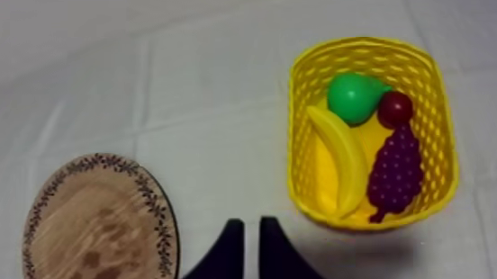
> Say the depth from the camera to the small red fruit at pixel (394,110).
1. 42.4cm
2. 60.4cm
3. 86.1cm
1. 42.4cm
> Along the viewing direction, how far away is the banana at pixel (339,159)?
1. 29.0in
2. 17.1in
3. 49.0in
2. 17.1in
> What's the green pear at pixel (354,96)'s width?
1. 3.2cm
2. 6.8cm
2. 6.8cm
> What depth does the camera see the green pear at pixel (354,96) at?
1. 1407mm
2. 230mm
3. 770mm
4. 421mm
4. 421mm
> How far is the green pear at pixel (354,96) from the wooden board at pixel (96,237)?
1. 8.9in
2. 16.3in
2. 16.3in
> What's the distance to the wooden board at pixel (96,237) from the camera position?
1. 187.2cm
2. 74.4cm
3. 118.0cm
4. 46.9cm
4. 46.9cm
